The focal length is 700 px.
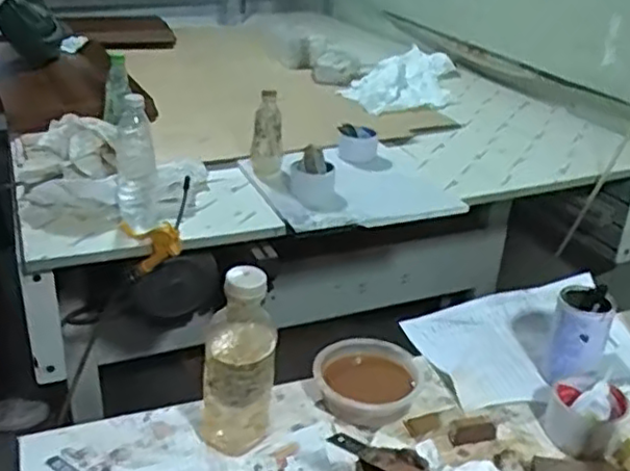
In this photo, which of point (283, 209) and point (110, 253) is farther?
point (283, 209)

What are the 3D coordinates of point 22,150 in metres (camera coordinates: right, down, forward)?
(-0.580, -0.169, 1.382)

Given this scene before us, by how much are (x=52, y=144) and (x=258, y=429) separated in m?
0.758

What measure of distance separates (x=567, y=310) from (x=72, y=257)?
2.352 feet

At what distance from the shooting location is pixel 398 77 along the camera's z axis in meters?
1.967

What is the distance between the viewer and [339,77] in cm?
202.7

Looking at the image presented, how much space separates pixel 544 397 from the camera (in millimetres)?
864

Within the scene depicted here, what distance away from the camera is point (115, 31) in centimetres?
208.0

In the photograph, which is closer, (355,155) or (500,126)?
(355,155)

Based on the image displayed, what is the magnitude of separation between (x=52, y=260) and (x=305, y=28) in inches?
54.96

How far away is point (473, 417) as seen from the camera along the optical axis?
0.811m

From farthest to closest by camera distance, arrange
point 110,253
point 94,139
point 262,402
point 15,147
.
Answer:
point 15,147 > point 94,139 > point 110,253 > point 262,402

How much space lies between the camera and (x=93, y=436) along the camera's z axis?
30.21 inches

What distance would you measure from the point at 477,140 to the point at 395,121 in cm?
23.9

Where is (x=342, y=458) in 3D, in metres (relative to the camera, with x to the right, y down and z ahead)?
(0.029, 0.236, 0.747)

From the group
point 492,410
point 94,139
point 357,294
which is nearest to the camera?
point 492,410

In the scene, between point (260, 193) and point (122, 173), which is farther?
point (260, 193)

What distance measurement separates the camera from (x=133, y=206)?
1.186 m

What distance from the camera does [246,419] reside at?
74.2cm

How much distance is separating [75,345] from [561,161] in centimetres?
113.6

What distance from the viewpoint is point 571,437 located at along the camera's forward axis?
0.777m

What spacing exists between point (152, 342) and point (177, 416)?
0.856 meters

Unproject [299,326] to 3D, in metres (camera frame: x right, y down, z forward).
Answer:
(-0.043, 0.250, 1.917)
